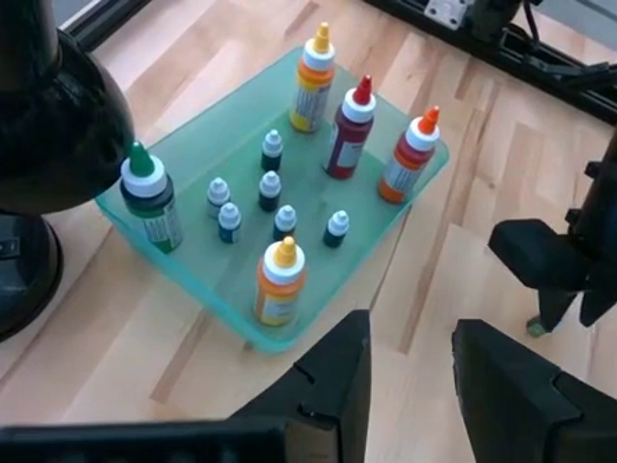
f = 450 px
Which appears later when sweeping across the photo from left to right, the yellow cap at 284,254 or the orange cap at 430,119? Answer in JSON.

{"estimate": "the orange cap"}

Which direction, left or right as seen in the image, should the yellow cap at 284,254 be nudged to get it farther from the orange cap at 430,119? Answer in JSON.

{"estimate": "left"}

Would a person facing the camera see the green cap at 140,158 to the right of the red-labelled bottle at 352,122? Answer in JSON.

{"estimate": "yes"}

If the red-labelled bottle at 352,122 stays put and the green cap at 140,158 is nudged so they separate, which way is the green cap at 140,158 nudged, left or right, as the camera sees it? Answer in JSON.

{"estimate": "left"}

